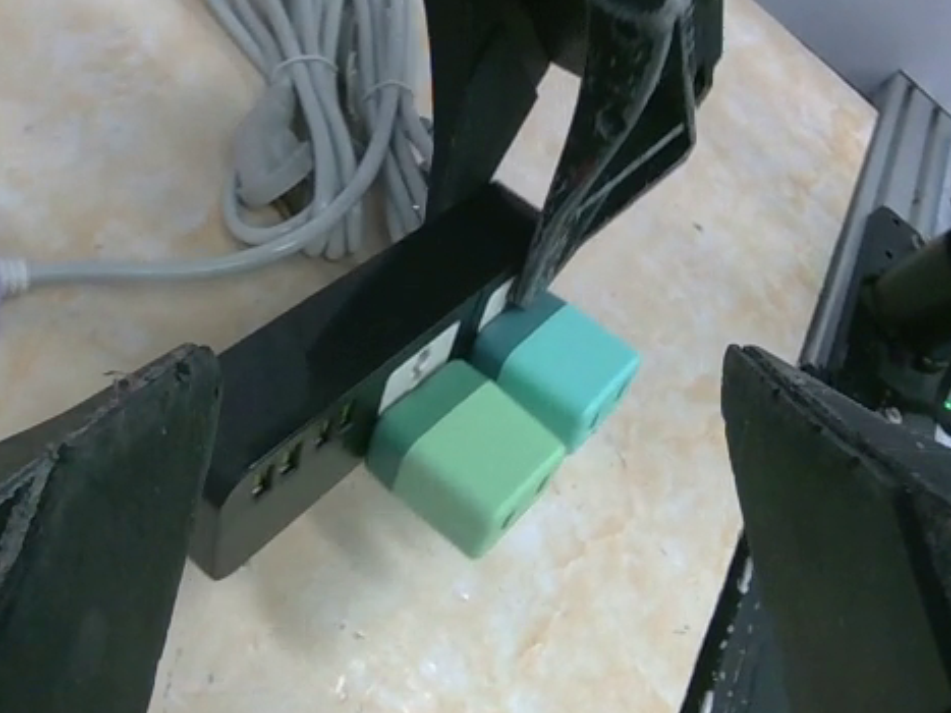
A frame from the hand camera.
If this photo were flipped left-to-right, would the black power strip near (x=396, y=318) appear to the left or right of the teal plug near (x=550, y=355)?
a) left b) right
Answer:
b
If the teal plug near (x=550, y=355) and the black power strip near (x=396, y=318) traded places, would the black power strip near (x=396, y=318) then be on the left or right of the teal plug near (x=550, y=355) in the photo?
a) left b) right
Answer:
b
